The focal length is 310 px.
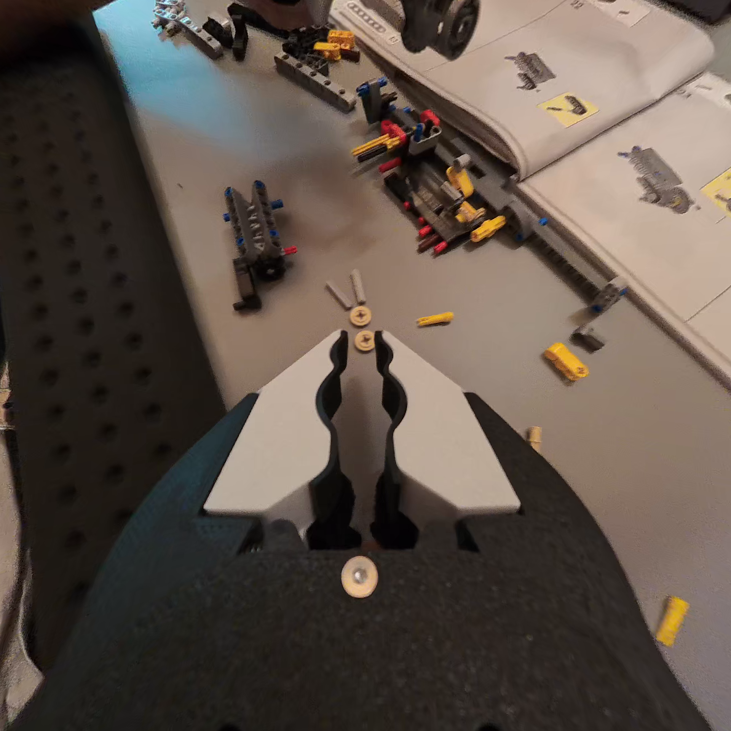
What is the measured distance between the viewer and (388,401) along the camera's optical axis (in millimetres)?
110

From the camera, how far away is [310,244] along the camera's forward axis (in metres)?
0.21

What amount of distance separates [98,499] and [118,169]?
0.686 ft

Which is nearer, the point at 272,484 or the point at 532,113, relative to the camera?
the point at 272,484

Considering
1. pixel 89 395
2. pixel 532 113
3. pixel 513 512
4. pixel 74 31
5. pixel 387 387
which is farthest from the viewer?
pixel 74 31

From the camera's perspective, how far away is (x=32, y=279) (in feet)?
0.59

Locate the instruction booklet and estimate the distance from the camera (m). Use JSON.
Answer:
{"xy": [573, 99], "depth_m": 0.219}

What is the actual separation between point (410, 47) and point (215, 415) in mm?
199

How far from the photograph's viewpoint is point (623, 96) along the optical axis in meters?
0.22

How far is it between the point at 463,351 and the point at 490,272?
0.06 meters

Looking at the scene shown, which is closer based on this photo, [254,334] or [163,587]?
[163,587]

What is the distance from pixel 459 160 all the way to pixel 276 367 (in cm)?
17.4

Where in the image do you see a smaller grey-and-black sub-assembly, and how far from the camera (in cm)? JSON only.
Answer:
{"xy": [255, 237], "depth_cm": 19.1}

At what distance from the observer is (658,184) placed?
207mm

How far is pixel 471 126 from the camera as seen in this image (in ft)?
0.72

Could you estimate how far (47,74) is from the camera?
0.765 ft

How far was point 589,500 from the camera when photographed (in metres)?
0.16

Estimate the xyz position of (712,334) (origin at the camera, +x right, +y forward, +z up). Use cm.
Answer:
(20.0, 17.6, 1.8)

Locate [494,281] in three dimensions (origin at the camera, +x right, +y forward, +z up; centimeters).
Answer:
(8.2, 19.5, 5.4)
